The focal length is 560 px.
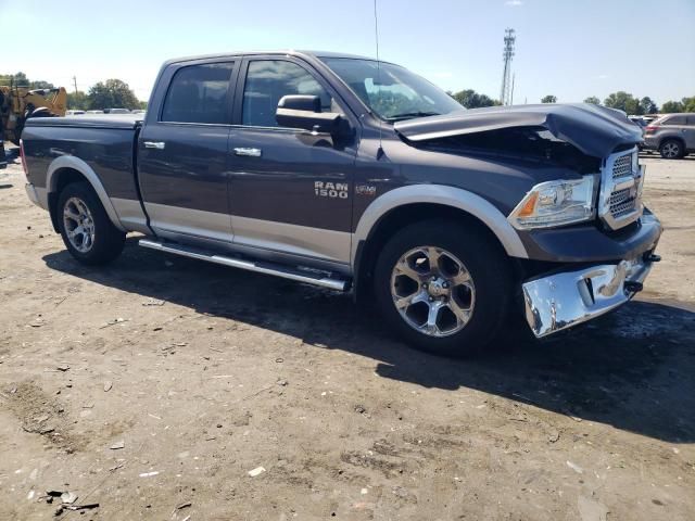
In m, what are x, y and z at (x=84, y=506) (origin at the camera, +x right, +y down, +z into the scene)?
(-1.11, 1.04, 2.38)

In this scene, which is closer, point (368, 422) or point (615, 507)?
point (615, 507)

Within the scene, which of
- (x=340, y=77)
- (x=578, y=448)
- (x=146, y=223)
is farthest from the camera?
(x=146, y=223)

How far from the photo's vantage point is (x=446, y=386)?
338 cm

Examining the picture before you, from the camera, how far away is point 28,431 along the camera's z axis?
2.96 meters

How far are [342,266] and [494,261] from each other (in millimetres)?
1134

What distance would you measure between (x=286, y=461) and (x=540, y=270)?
1868 millimetres

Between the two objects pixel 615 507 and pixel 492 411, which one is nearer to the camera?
pixel 615 507

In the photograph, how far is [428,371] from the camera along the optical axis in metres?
3.56

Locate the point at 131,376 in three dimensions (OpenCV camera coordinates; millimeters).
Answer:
(-1361, 730, 3564)

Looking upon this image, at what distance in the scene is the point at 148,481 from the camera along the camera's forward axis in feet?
8.33

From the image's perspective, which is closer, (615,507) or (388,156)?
(615,507)

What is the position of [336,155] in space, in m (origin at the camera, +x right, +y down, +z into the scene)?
(-0.08, -0.72, 3.89)

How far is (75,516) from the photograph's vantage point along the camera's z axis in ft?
7.65

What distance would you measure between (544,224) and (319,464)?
1.80 metres

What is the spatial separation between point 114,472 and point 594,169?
2.99 meters

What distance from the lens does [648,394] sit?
3270mm

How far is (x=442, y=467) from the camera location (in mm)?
2627

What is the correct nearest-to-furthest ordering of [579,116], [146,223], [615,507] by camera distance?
[615,507] → [579,116] → [146,223]

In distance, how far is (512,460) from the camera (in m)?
2.67

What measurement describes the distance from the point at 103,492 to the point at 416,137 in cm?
261

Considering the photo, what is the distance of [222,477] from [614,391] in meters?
2.27

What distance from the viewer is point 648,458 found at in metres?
2.67
